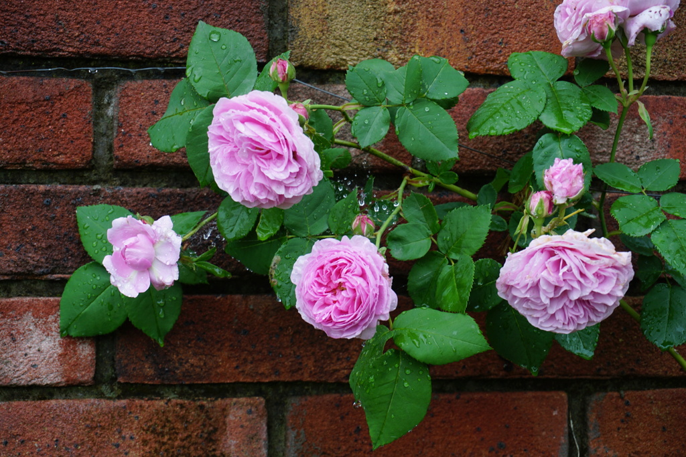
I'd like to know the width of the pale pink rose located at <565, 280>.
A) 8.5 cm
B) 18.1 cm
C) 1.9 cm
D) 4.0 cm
A
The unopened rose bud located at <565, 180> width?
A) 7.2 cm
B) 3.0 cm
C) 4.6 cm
B
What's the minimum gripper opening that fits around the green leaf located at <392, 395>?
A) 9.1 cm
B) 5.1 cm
B
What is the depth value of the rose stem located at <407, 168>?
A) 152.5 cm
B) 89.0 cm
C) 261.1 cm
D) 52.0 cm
D
